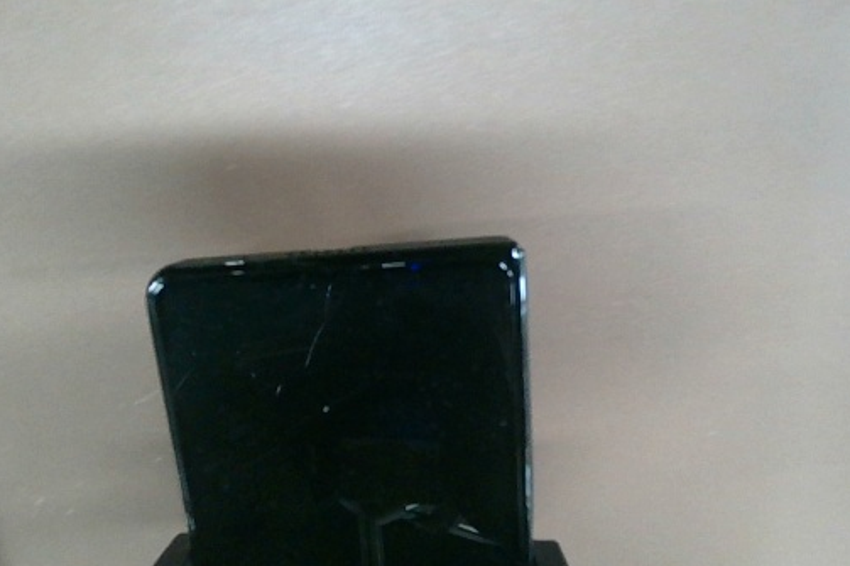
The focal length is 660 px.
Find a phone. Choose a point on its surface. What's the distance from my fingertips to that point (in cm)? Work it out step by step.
Where the fingertips would meet: pixel (373, 563), depth ≈ 16.4 cm
Phone: pixel (347, 389), depth ≈ 12.3 cm
Forward = object depth − fingertip depth = 12.3 − 16.4 = -4.1 cm
Right of the fingertips ≈ -0.2 cm
Down from the fingertips ≈ -4.8 cm
Straight-line distance = √(forward² + right² + down²) = √((-4.1)² + (-0.2)² + (-4.8)²) = 6.3 cm
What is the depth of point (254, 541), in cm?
13.1
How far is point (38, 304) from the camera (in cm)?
17.6
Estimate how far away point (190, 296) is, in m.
0.119
